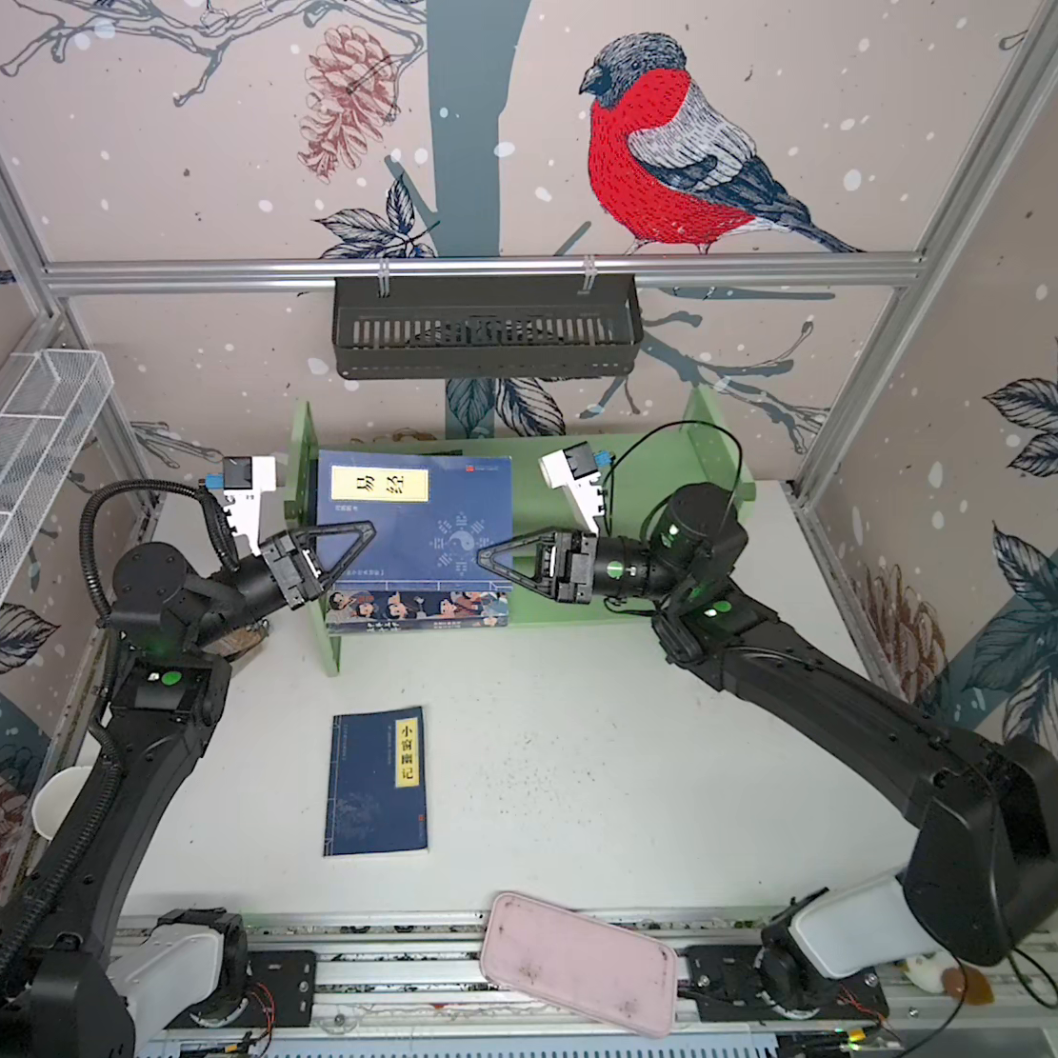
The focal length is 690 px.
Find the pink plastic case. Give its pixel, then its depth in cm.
(609, 970), 73.3 cm
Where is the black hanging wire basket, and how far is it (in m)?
(388, 327), 0.953 m
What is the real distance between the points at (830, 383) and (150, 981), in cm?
118.3
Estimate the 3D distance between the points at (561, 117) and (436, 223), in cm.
19.5
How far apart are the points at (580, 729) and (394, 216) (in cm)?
73.0
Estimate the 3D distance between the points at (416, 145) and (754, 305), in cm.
52.7
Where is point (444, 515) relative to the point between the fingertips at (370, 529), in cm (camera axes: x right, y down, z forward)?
7.0, -1.4, 0.2
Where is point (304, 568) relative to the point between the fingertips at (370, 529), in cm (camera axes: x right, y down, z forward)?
-5.5, 3.6, -4.0
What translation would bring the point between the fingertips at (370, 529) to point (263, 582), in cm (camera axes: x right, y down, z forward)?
-8.9, 4.7, -5.0
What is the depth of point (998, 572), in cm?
82.0
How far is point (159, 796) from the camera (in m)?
0.511
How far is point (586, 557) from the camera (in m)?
0.611
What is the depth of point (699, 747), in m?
0.935
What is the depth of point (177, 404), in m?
1.127
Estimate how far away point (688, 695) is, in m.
0.973
